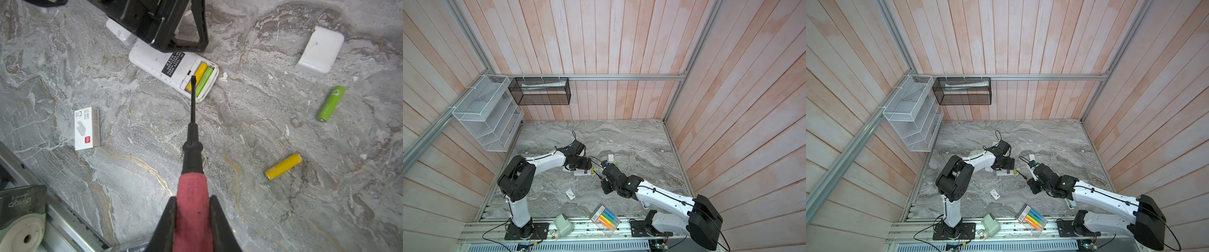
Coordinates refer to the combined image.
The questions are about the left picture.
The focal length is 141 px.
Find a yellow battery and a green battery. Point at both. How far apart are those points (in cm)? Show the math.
Yellow battery: pixel (283, 166), depth ≈ 16.1 cm
Green battery: pixel (331, 103), depth ≈ 16.2 cm
Gap across the image ≈ 8.7 cm
Depth gap = 16.2 − 16.1 = 0.1 cm
Straight-line distance = √(gap across the image² + depth gap²) = √(8.7² + 0.1²) = 8.7 cm
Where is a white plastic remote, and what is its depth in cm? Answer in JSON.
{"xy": [157, 63], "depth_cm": 20.2}
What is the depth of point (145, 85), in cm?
21.8
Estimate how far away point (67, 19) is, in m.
0.27
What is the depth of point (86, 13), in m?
0.26
